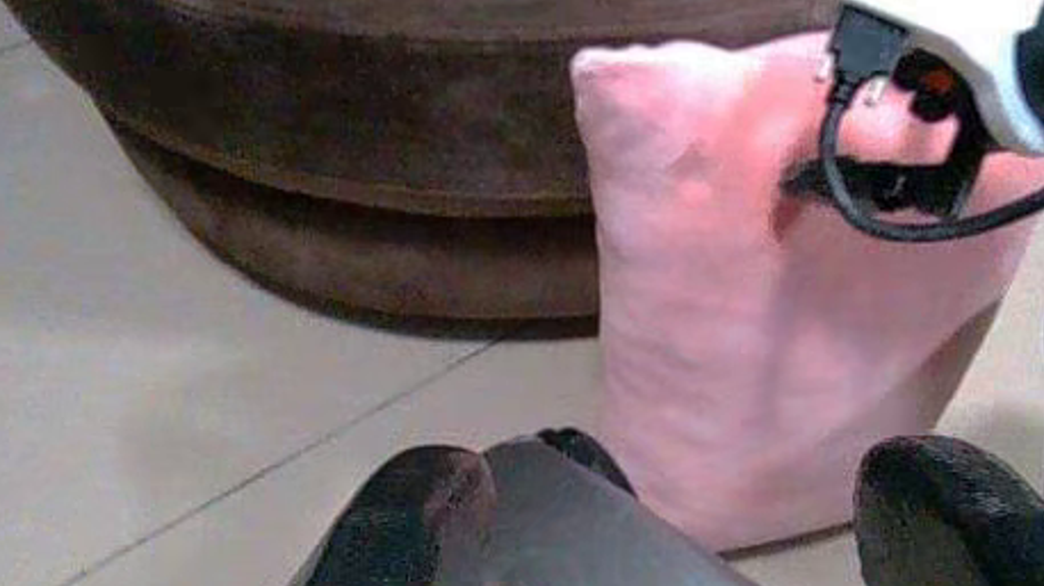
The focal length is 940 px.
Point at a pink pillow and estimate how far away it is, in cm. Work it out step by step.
Pixel: (778, 340)
Opposite edges: (602, 303), (1013, 270)
Span in pixels = sqrt((1013 - 602)**2 + (303 - 270)**2) = 412 px
True span ~ 22.2 cm
Depth = focal length * true span / span in pixels = 940 * 22.2 / 412 = 50.7 cm
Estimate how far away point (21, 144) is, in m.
0.838
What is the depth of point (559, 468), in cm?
34.1
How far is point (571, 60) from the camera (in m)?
0.480
